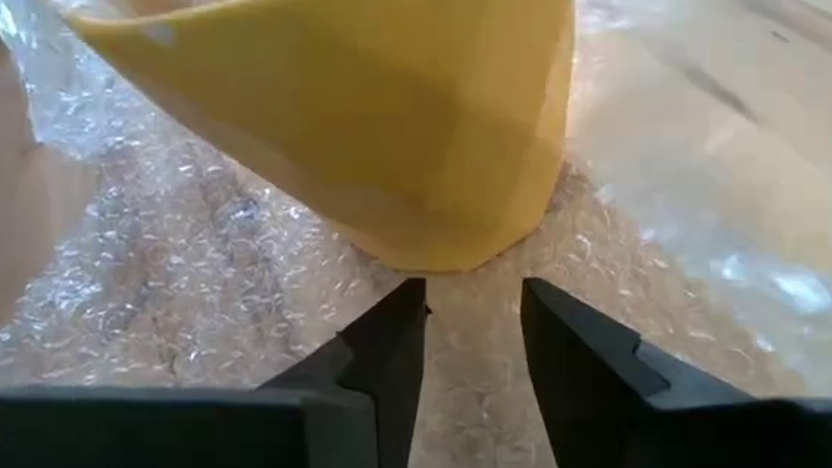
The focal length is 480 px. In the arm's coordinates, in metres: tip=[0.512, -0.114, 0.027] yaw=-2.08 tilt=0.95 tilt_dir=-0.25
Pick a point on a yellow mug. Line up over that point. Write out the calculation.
Yellow mug: pixel (384, 96)
Where the gripper would land: (498, 332)
Offset right in the picture ≈ 0.001 m
Offset up in the picture ≈ 0.014 m
Picture right, in the arm's axes = (cos(yaw), sin(yaw)) = (cos(-2.08), sin(-2.08)) = (-0.487, -0.873)
Picture up, in the arm's axes = (-sin(yaw), cos(yaw)) = (0.873, -0.487)
Move = offset right × picture right + offset up × picture up = 0.001 × (-0.487, -0.873) + 0.014 × (0.873, -0.487) = (0.012, -0.008) m
Target = tip + move = (0.512, -0.114) + (0.012, -0.008) = (0.524, -0.122) m
Length of the move = √(0.012² + (-0.008)²) = 0.014 m
Lined up to begin with (within 0.02 m)? 0.014 < 0.02, so yes
